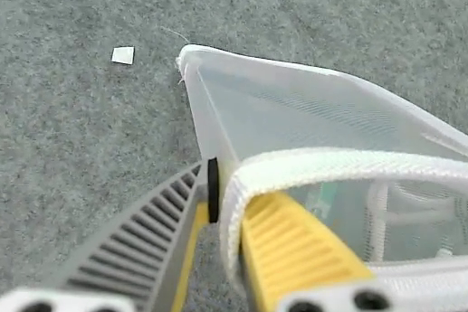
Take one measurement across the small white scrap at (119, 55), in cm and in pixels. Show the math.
Actual size ≈ 1.6 cm
Edges: (111, 55), (134, 55)
Apparent size = 134 − 111 = 23 px
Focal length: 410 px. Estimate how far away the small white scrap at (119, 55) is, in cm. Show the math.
Distance from the camera = focal length × actual size ÷ apparent size = 410 × 1.6 ÷ 23 = 28.5 cm
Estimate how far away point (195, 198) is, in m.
0.117
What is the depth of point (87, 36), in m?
0.296
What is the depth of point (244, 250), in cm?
10.6
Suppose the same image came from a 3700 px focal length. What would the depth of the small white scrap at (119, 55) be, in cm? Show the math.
Distance from the camera = focal length × actual size ÷ apparent size = 3700 × 1.6 ÷ 23 = 257.4 cm
